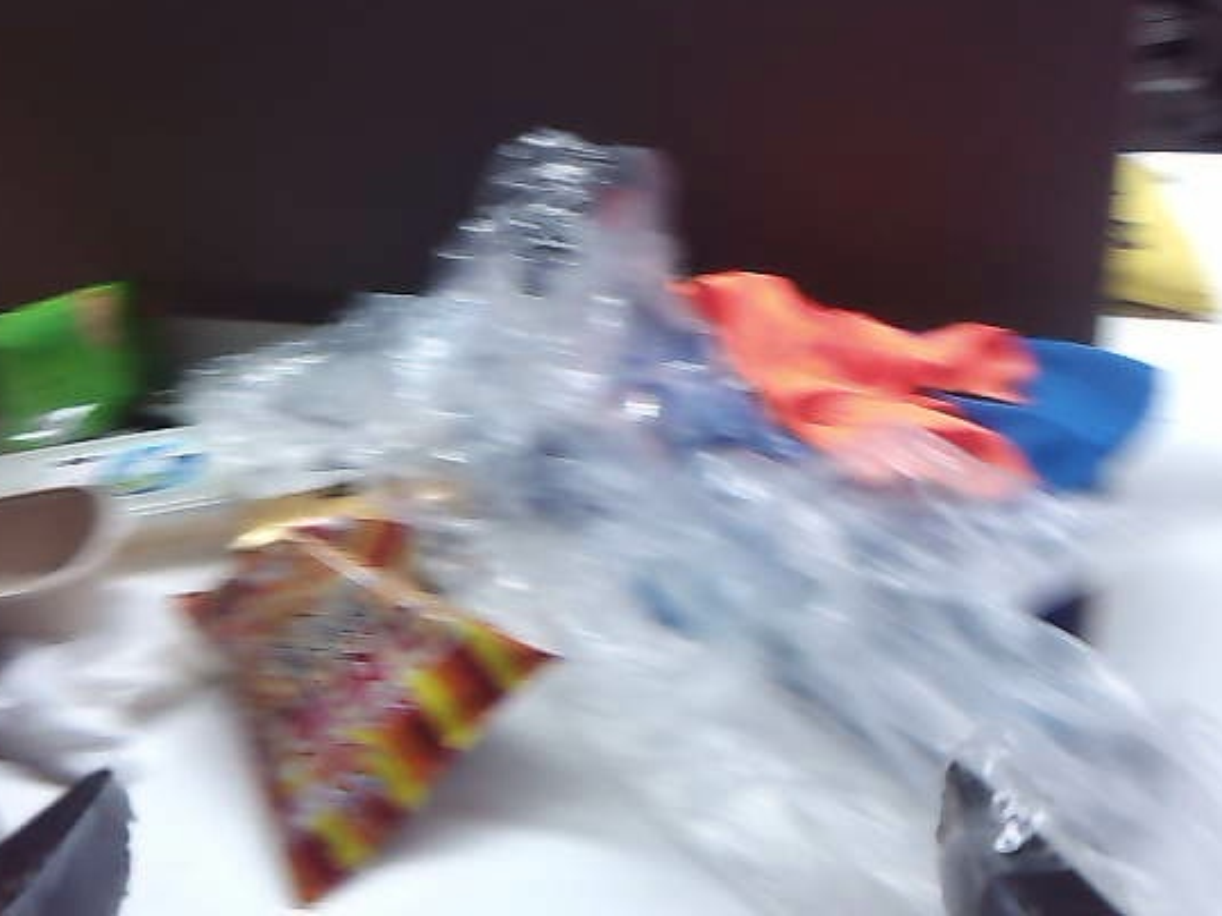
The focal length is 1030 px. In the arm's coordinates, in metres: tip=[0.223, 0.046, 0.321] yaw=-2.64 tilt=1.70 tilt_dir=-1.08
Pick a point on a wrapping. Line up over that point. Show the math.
Wrapping: pixel (642, 443)
Spot straight below the gripper: below the picture
Error right in the picture ~ 0.001 m
Error up in the picture ~ 0.346 m
Picture right, in the arm's axes = (cos(yaw), sin(yaw)) = (cos(-2.64), sin(-2.64)) = (-0.877, -0.481)
Picture up, in the arm's axes = (-sin(yaw), cos(yaw)) = (0.481, -0.877)
Move = error right * picture right + error up * picture up = 0.001 * (-0.877, -0.481) + 0.346 * (0.481, -0.877) = (0.166, -0.304) m
New position = tip + move = (0.223, 0.046) + (0.166, -0.304) = (0.389, -0.258) m
Distance to move = sqrt(0.166**2 + (-0.304)**2) = 0.346 m
Lined up to begin with (within 0.02 m)? 0.346 >= 0.02, so no
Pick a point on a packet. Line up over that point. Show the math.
Packet: pixel (359, 699)
Spot straight below the gripper: below the picture
Error right in the picture ~ -0.132 m
Error up in the picture ~ 0.291 m
Picture right, in the arm's axes = (cos(yaw), sin(yaw)) = (cos(-2.64), sin(-2.64)) = (-0.877, -0.481)
Picture up, in the arm's axes = (-sin(yaw), cos(yaw)) = (0.481, -0.877)
Move = error right * picture right + error up * picture up = -0.132 * (-0.877, -0.481) + 0.291 * (0.481, -0.877) = (0.256, -0.192) m
New position = tip + move = (0.223, 0.046) + (0.256, -0.192) = (0.479, -0.146) m
Distance to move = sqrt(0.256**2 + (-0.192)**2) = 0.320 m
Lined up to begin with (within 0.02 m)? 0.320 >= 0.02, so no
